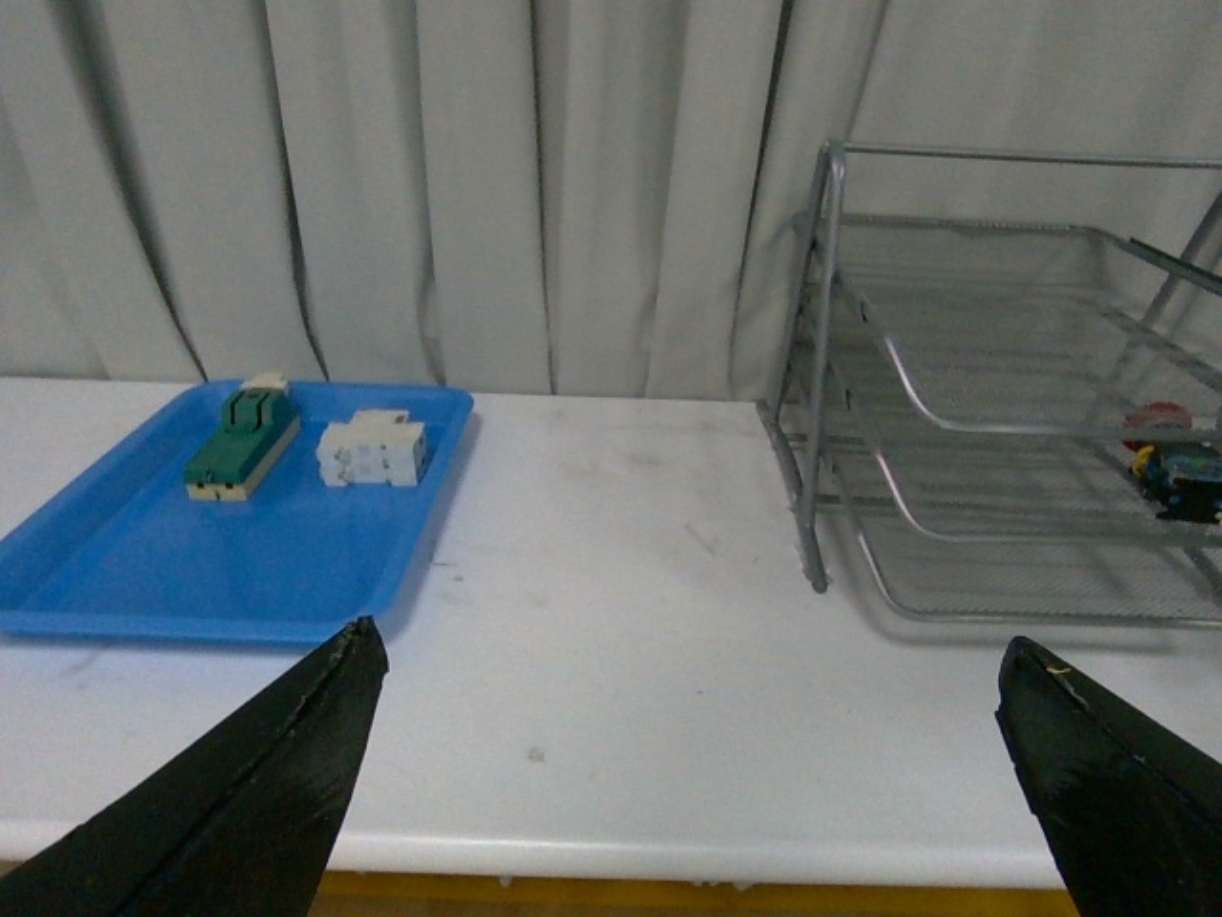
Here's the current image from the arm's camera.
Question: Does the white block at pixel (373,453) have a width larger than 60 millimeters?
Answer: Yes.

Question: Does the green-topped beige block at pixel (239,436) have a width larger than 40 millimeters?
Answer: Yes.

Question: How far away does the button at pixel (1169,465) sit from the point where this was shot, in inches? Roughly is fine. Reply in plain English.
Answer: The button at pixel (1169,465) has a depth from the camera of 18 inches.

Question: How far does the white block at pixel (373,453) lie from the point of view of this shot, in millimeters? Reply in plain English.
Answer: The camera is separated from the white block at pixel (373,453) by 596 millimeters.

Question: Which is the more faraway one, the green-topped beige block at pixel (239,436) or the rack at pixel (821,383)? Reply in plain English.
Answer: Of the green-topped beige block at pixel (239,436) and the rack at pixel (821,383), the one with the larger depth is the green-topped beige block.

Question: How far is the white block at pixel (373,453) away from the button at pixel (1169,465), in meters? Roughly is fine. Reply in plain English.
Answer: Taking depth into account, the white block at pixel (373,453) and the button at pixel (1169,465) are 0.55 meters apart.

